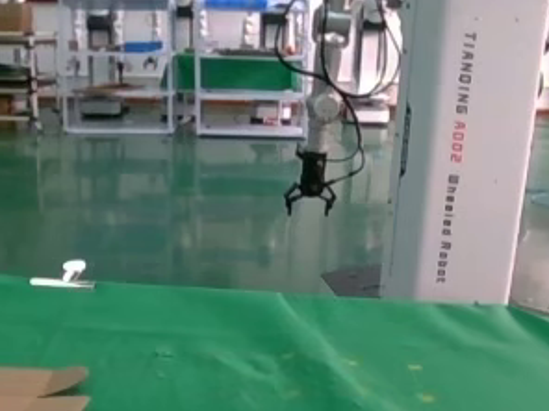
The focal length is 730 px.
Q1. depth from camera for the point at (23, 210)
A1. 3.57 metres

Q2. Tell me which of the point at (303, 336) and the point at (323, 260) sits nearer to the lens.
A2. the point at (303, 336)

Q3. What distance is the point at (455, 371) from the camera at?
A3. 0.66 metres

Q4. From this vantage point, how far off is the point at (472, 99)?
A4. 1.57 metres

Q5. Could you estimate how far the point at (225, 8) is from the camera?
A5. 5.22 metres

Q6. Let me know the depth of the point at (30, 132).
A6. 5.44 metres

